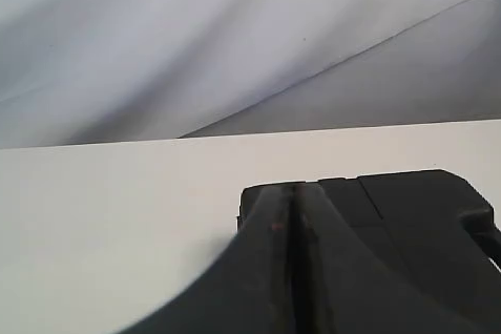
Compared with the jaws, is the case at (446,234) on the left or the right? Answer in a sentence. To grasp the case at (446,234), the jaws have to slide right.
how far is the case at (446,234) in front of gripper along the direction its pointing
Answer in a sentence. In the pointing direction, the distance still to close between the jaws and the case at (446,234) is 23.6 centimetres.
